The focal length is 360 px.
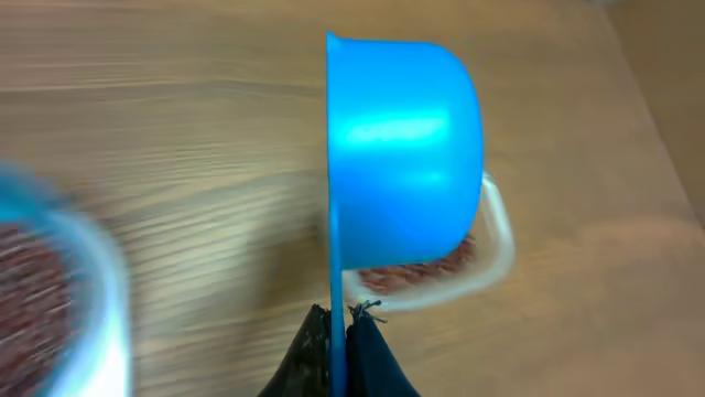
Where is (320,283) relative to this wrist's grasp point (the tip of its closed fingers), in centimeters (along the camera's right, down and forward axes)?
(-2.6, 4.3, 22.5)

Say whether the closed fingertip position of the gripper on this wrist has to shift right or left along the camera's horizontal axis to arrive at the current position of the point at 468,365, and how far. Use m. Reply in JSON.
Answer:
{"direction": "right", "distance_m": 0.116}

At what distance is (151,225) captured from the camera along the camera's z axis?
0.29m

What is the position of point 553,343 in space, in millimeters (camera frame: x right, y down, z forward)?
(219, 158, 381)

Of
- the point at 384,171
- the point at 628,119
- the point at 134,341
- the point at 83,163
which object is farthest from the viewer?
the point at 628,119

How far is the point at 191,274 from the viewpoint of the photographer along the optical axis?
0.951ft

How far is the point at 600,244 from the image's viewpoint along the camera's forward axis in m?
0.44

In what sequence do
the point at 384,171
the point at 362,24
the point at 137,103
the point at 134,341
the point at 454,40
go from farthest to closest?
the point at 454,40
the point at 362,24
the point at 137,103
the point at 134,341
the point at 384,171

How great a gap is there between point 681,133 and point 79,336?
757 mm

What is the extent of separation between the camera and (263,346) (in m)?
0.29

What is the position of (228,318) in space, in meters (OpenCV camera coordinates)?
(-0.098, 0.099, 0.290)

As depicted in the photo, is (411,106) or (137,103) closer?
(411,106)

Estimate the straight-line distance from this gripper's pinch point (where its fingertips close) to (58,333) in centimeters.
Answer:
21.8

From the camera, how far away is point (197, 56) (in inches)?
13.53

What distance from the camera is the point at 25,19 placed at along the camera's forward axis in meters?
0.30

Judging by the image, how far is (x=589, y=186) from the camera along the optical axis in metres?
0.47

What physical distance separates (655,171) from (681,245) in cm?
10.9

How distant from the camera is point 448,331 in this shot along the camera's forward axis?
34.7cm

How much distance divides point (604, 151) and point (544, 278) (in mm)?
227

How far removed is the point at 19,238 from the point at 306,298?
20.3cm

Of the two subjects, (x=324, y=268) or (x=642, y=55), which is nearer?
(x=324, y=268)

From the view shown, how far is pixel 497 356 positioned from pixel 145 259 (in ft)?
1.11

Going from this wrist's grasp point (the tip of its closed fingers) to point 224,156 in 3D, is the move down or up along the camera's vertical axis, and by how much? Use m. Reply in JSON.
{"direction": "up", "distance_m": 0.072}

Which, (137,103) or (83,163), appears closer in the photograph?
(83,163)

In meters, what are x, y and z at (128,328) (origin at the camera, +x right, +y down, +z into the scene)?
(-0.166, 0.099, 0.266)

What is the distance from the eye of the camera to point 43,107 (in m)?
0.29

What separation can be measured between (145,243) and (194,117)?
11.9 cm
